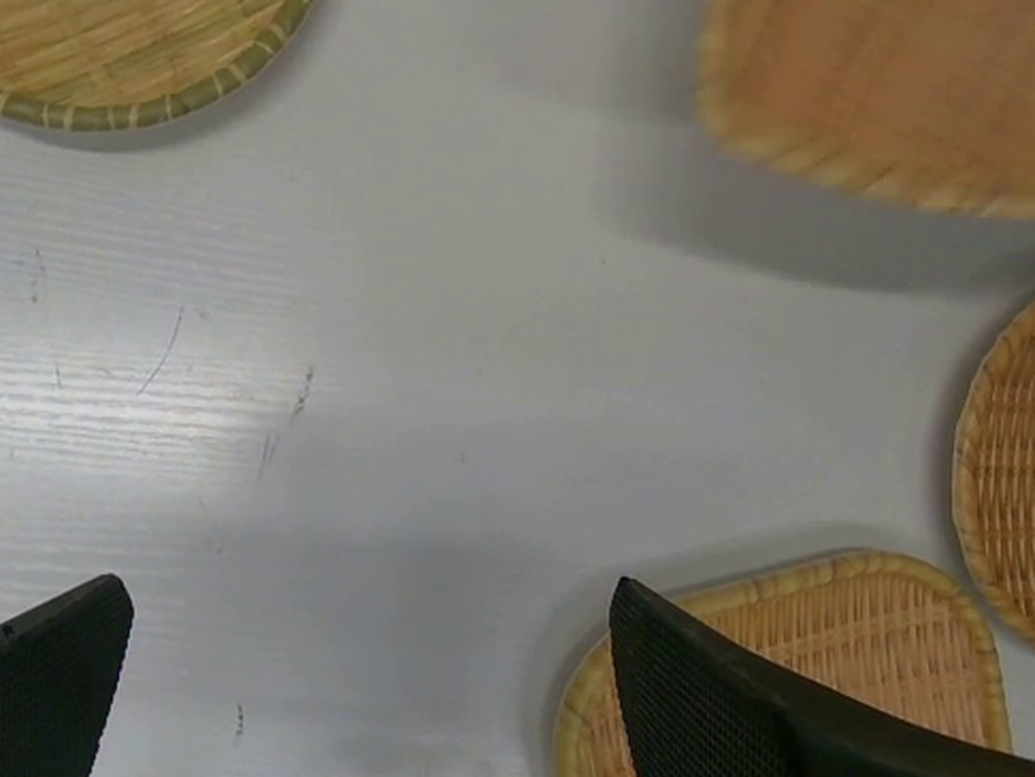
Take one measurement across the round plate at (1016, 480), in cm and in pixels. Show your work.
Physical span ≈ 13.2 cm
Edge pixels: (1016, 318), (1016, 631)
Span in the image = 631 - 318 = 313 px
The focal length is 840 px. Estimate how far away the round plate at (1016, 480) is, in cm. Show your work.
Distance from the camera = focal length * physical span / span in the image = 840 * 13.2 / 313 = 35.4 cm
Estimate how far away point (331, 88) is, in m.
0.319
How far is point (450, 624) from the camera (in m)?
0.339
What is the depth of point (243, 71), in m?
0.292
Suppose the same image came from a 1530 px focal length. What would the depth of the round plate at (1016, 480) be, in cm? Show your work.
Distance from the camera = focal length * physical span / span in the image = 1530 * 13.2 / 313 = 64.5 cm
